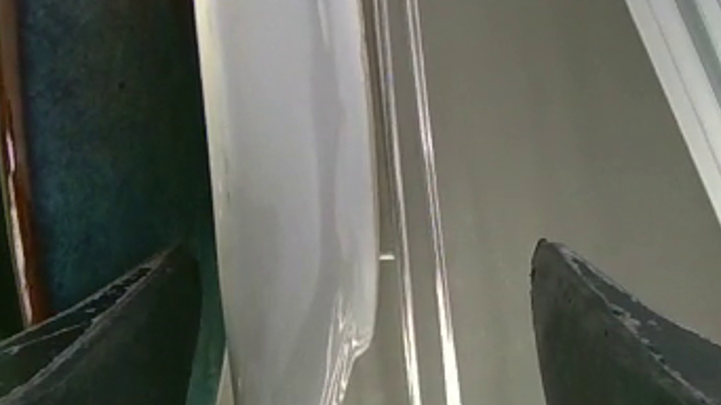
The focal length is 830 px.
(1) Align with the large dark teal speckled plate at [102, 58]: left or right?
Solution: left
(2) Is the pale whitish round plate at [281, 100] at a distance of less than 0.08 m from the tips of the gripper fingers?
Solution: yes
